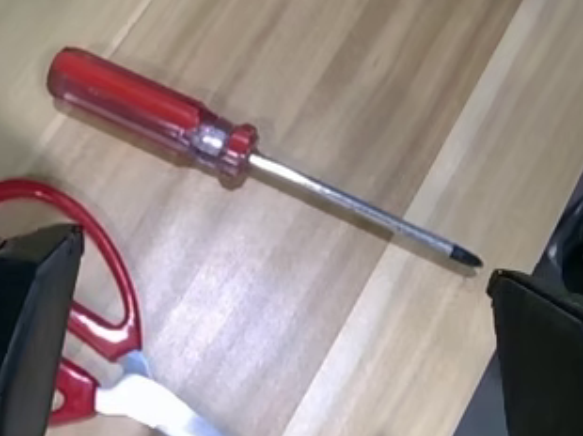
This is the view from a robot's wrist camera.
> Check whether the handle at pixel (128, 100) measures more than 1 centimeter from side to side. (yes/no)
Yes
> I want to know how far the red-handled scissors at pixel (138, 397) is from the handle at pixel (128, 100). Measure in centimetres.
11.1
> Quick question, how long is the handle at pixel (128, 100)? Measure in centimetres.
8.7
